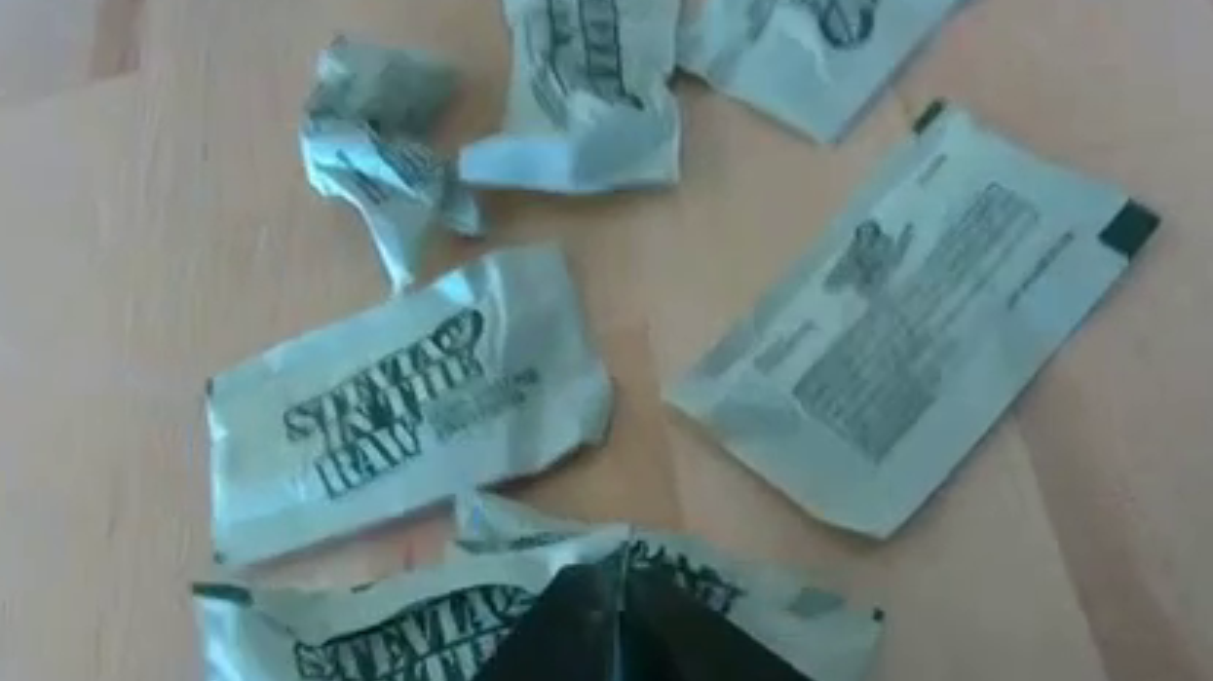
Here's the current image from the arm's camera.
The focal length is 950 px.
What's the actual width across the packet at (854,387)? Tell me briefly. Width-wise, the packet at (854,387) comes in at 34 mm.
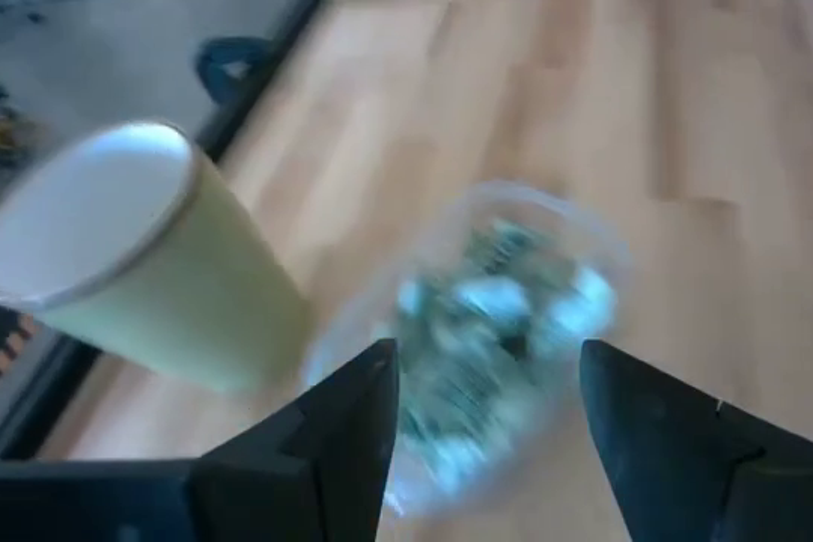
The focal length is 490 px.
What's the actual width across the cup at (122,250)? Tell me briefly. Width-wise, the cup at (122,250) comes in at 92 mm.
